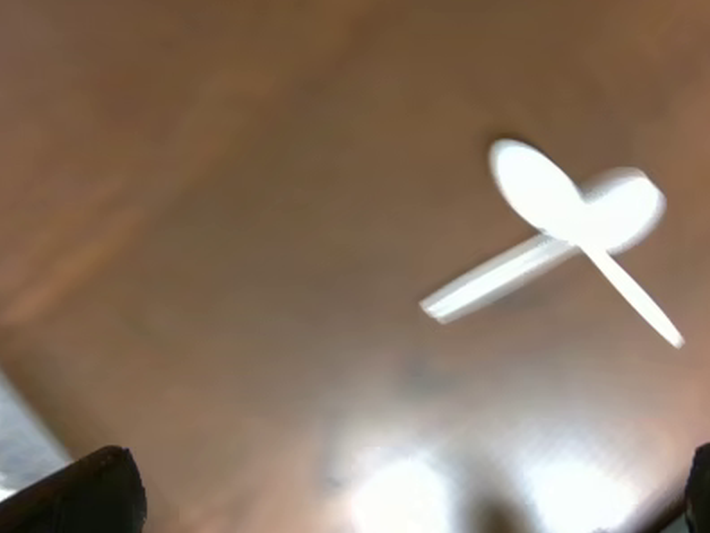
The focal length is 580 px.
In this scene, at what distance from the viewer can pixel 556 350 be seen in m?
0.38

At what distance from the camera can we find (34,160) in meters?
0.40

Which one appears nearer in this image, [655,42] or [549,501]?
[655,42]

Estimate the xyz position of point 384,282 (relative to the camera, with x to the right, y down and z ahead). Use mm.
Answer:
(21, 11, 386)

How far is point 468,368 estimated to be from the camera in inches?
15.20

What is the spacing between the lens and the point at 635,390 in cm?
37.7

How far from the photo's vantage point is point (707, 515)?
85 mm

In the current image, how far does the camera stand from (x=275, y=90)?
381 millimetres

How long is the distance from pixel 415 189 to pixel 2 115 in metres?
0.27

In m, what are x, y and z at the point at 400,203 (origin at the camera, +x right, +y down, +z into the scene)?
(0.031, -0.041, 0.380)

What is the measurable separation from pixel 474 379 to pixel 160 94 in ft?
0.91

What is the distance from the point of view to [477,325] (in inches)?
15.07

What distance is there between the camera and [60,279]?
0.41 metres

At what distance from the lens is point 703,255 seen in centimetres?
36.5

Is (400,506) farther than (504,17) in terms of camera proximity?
Yes

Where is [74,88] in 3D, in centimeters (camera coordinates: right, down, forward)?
(-18.0, -11.5, 39.3)

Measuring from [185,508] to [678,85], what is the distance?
436mm

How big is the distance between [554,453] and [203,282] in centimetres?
26.5

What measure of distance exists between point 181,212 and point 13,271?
123mm

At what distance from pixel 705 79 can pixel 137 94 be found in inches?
14.40

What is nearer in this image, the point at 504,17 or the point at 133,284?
the point at 504,17
